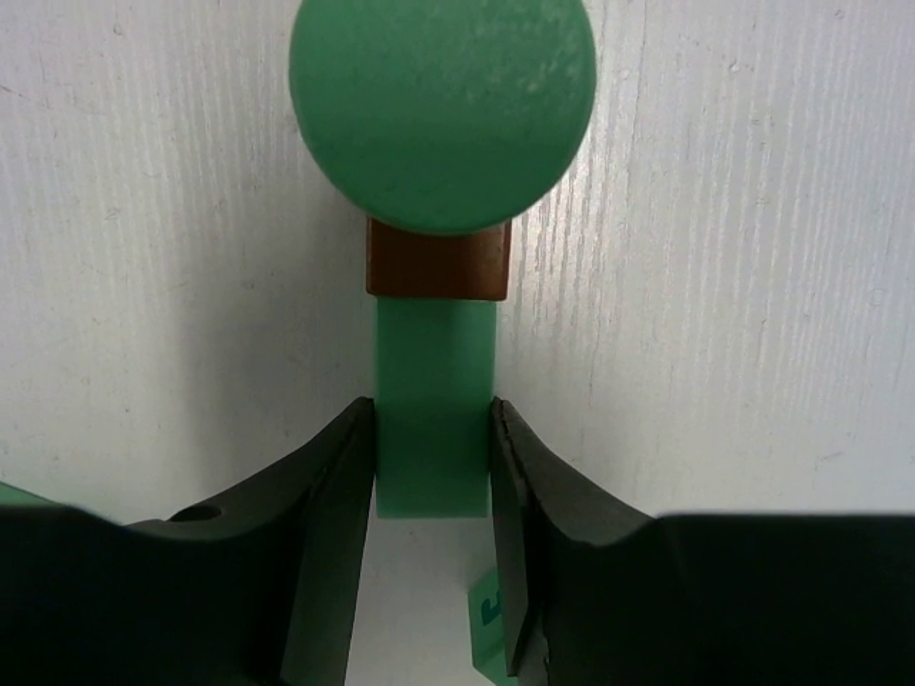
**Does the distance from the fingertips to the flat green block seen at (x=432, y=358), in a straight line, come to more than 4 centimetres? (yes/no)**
No

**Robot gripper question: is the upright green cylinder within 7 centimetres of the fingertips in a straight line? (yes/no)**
No

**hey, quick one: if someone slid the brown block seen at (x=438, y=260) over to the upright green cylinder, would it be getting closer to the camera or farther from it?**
Closer

